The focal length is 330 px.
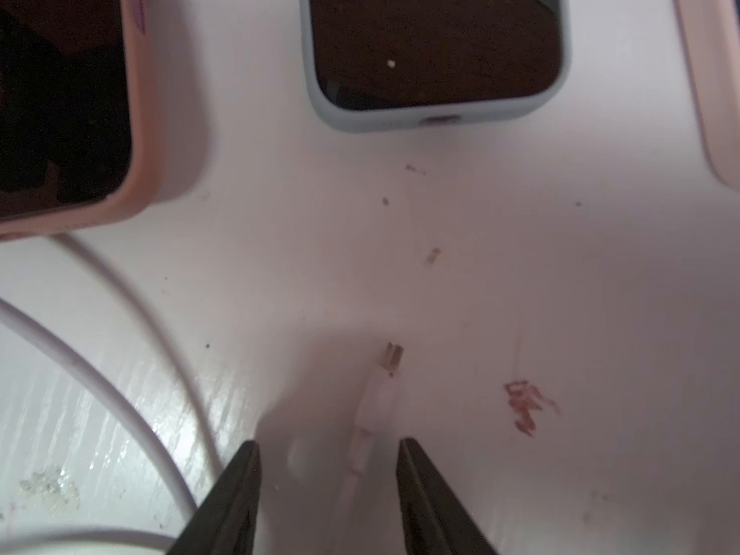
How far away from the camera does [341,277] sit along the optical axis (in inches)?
3.77

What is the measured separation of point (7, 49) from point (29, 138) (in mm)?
22

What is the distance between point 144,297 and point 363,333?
6.3cm

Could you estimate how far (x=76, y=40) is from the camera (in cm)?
7.2

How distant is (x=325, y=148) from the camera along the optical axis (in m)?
0.09

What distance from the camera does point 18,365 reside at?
8.1 centimetres

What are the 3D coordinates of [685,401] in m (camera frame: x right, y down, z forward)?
(0.091, 0.034, 0.113)

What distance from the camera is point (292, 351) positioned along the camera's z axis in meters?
0.09

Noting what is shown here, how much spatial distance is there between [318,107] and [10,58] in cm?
7.5

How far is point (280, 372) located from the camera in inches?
3.67

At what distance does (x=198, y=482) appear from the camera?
3.52 inches

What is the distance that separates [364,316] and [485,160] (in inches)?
2.15

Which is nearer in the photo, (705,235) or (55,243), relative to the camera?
(55,243)

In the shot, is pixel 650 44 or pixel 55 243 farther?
pixel 650 44

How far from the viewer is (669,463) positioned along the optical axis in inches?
4.41

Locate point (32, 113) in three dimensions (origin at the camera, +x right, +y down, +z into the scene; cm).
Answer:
(-8.0, -3.6, 6.8)

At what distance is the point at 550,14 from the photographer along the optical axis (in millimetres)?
97

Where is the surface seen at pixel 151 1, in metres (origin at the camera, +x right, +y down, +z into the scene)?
(-0.062, -0.073, 0.086)

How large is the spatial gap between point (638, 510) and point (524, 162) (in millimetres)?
100

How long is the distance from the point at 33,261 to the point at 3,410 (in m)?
0.04
